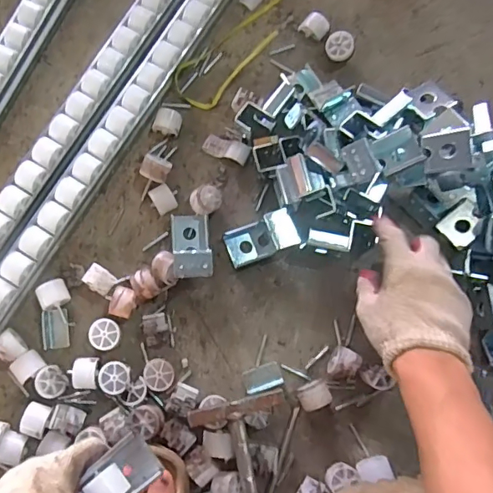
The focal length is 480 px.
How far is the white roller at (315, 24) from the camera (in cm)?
64.9
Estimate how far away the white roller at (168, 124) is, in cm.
61.9
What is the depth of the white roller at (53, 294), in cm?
56.5
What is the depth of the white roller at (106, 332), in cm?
55.7
